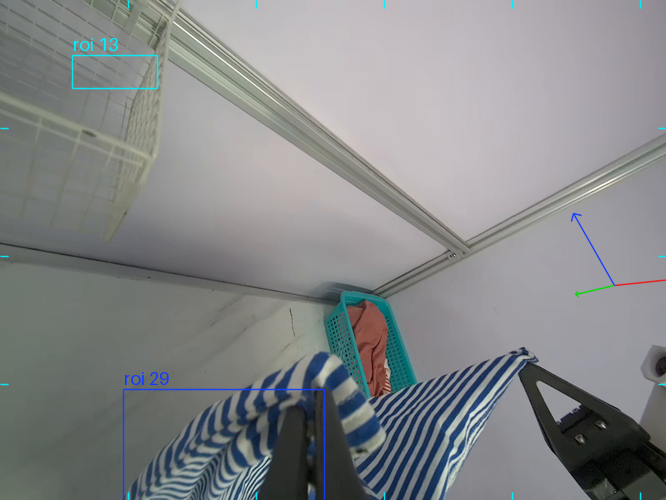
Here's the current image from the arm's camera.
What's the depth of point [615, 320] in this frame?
61.4 cm.

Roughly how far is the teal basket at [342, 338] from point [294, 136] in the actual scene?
53.5 cm.

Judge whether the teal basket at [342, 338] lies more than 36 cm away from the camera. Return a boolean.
True

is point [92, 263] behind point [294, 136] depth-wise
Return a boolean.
True

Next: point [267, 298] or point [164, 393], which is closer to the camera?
Point [164, 393].

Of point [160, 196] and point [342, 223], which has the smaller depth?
Point [160, 196].

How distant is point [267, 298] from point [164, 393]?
29.3 cm.

